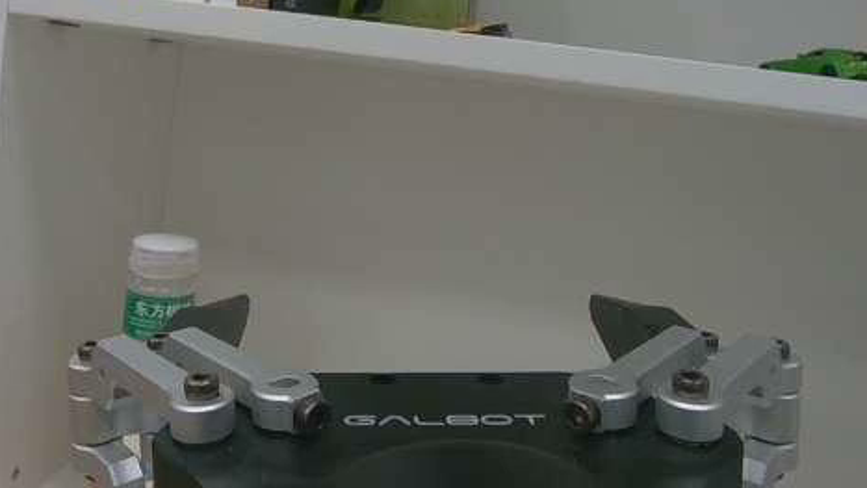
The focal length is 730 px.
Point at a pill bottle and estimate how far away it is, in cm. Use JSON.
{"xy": [160, 284], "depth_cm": 43.1}
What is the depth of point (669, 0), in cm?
58.8
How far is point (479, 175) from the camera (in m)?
0.615
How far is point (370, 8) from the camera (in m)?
0.502
